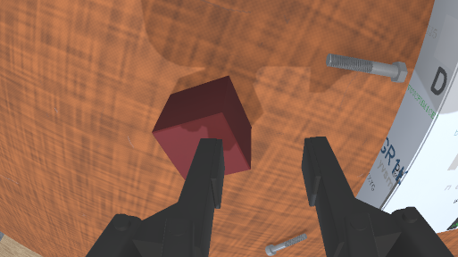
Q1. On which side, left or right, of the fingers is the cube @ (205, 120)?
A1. left

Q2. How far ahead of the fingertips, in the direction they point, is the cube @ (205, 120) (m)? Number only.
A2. 0.007

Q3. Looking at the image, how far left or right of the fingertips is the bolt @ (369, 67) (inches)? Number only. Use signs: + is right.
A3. 1.9

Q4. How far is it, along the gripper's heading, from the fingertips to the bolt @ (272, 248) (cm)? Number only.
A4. 4.1

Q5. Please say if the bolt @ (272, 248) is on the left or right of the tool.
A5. right

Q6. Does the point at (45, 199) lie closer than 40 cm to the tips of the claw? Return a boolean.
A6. True

